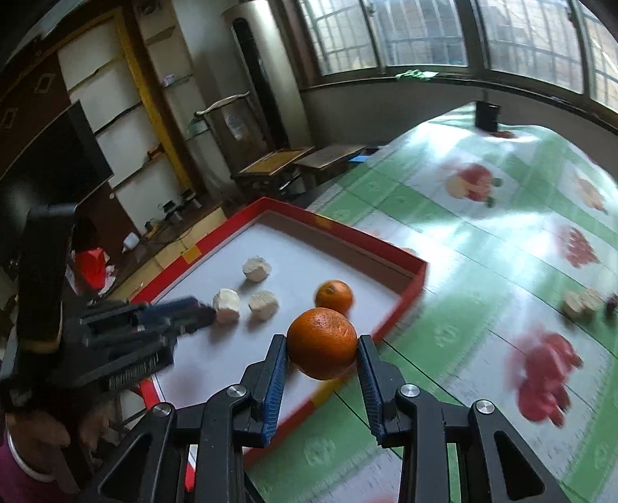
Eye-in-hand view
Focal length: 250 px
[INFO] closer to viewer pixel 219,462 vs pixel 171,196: pixel 219,462
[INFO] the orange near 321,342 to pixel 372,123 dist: 5.6 ft
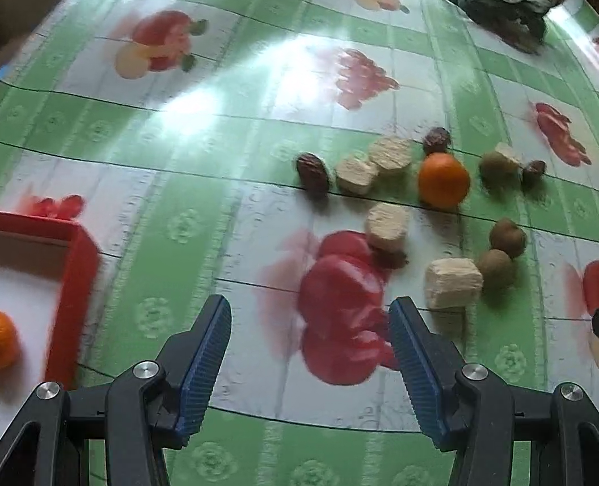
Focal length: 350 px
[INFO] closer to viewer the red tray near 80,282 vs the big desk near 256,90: the red tray
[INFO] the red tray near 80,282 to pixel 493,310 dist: 0.8 ft
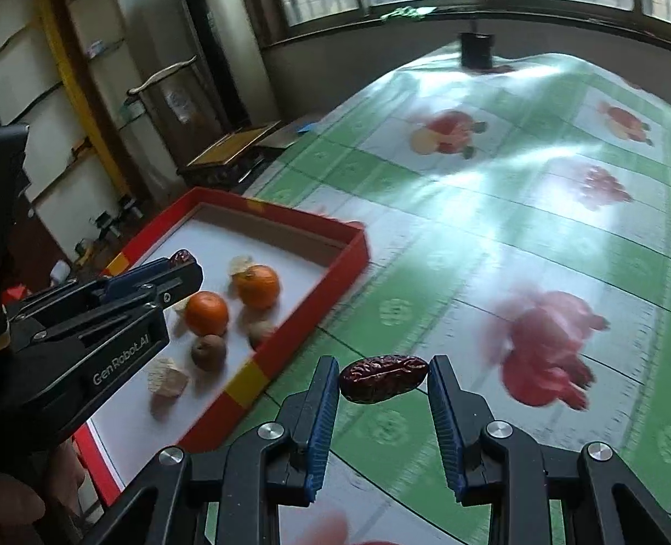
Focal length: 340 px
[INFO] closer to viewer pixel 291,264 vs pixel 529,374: pixel 529,374
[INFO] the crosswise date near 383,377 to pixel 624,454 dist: 0.5 ft
